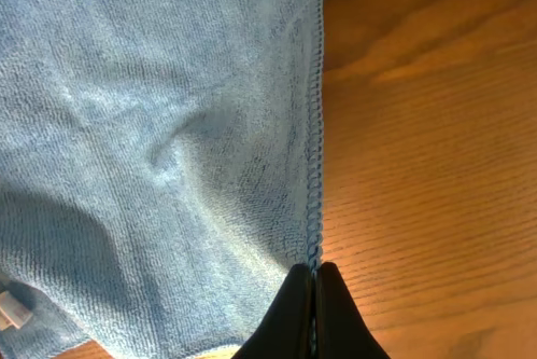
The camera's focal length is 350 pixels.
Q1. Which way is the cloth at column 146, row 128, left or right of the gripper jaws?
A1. Left

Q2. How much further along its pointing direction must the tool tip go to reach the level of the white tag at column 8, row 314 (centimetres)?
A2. 8 centimetres

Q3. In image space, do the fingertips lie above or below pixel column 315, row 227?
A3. Below

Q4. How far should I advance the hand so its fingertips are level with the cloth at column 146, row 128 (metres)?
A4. 0.12 metres

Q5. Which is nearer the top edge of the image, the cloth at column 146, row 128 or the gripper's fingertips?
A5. The cloth at column 146, row 128

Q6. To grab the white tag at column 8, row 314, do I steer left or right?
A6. Left

